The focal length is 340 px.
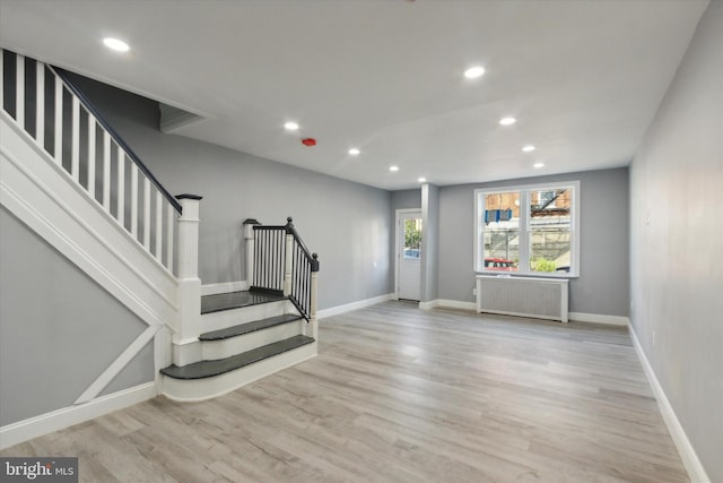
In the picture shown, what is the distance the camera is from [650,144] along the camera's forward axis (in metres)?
3.58

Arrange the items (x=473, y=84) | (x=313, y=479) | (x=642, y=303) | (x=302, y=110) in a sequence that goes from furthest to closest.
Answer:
(x=642, y=303) → (x=302, y=110) → (x=473, y=84) → (x=313, y=479)

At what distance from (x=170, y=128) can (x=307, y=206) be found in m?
2.44

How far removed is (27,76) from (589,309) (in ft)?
25.7

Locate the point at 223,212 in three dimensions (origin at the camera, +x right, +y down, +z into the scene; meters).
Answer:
(-1.81, -0.38, 4.51)

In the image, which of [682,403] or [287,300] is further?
[287,300]

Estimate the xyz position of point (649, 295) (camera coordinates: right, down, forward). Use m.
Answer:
(2.96, 0.56, 3.55)

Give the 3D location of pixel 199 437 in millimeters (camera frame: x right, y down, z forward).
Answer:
(-1133, 1365, 2404)

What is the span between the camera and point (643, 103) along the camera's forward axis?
10.0 ft

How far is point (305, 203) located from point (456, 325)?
10.7ft

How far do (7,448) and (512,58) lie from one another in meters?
4.23

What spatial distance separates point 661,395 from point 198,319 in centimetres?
408

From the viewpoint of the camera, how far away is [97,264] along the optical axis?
2684 millimetres

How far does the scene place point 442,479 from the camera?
1991mm

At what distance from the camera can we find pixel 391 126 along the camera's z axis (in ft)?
12.2

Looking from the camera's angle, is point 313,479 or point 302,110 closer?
point 313,479

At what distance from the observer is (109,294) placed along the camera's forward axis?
2752mm

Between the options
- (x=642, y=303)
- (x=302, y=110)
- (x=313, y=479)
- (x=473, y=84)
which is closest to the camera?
(x=313, y=479)

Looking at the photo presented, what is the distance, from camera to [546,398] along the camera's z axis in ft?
9.94

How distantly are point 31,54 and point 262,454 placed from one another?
10.4 feet

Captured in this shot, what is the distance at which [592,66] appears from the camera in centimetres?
244

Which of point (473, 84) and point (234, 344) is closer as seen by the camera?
point (473, 84)

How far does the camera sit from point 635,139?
13.4 ft
